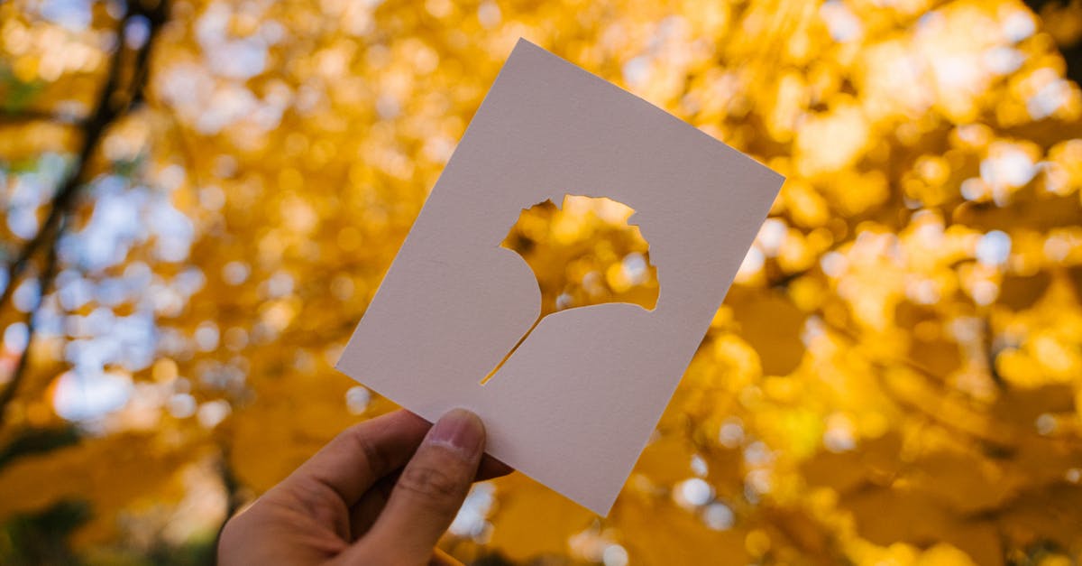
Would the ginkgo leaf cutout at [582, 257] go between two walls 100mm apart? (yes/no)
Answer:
Yes.
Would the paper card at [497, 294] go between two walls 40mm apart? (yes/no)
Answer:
No.
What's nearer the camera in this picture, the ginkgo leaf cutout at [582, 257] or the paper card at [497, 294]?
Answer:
paper card
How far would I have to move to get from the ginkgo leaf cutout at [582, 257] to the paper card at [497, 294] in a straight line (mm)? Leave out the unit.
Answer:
59
